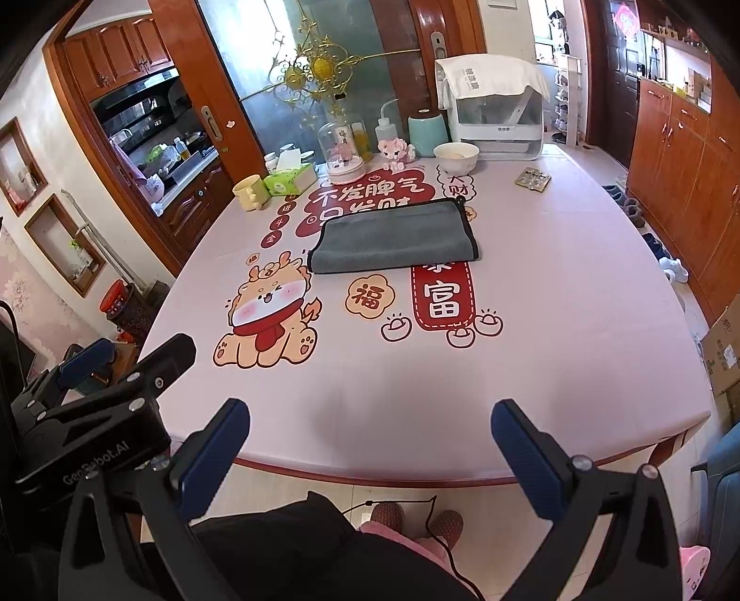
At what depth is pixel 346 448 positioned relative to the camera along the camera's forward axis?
0.32 m

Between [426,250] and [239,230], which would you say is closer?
[426,250]

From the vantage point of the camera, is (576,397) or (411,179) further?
(411,179)

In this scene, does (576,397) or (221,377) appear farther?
(221,377)

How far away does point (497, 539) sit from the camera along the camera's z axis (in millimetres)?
642

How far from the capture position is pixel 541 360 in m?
0.33

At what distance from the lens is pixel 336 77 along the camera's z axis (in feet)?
2.26

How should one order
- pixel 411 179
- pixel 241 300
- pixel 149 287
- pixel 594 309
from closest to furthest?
pixel 594 309, pixel 241 300, pixel 411 179, pixel 149 287

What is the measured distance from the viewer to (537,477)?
6.8cm

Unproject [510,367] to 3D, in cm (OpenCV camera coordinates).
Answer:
(18.2, 8.5, 33.3)

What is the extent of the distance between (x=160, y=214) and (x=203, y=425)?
4.575 ft

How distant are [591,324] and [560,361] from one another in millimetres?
90

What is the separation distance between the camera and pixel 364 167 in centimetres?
74.8

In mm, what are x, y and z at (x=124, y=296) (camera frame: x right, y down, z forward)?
(-1319, -44, 1125)

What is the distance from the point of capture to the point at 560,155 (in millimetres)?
653

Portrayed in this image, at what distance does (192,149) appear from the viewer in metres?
1.68

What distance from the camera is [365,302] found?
459 mm

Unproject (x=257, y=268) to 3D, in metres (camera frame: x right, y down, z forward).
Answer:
(-0.248, -0.074, 0.597)

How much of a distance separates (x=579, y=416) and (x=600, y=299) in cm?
20.3

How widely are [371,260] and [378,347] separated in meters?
0.17

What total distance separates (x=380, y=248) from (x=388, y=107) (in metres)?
0.55

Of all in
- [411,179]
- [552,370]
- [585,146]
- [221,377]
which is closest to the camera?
[552,370]

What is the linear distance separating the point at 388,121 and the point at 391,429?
788 mm
